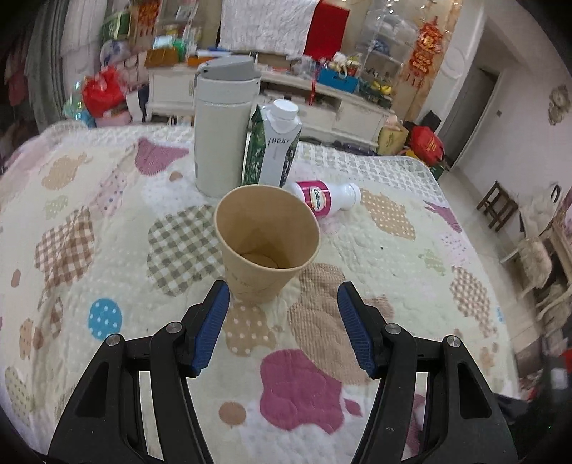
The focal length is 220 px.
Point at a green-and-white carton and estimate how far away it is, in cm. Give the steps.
Pixel: (279, 146)
Edge pixels: (247, 138), (296, 149)
Size in pixels = sqrt((296 - 247)^2 + (149 - 138)^2) = 50 px
Real size: about 5.7 cm
Distance = focal length * real size / size in pixels = 220 * 5.7 / 50 = 25.1 cm
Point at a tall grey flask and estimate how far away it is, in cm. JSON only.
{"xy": [221, 132], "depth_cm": 21.2}
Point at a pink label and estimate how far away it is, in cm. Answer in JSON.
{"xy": [325, 198], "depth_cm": 25.8}
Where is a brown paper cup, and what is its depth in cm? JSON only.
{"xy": [266, 243], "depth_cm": 20.2}
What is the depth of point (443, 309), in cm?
23.1
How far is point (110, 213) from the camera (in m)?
0.213
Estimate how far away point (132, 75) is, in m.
1.186
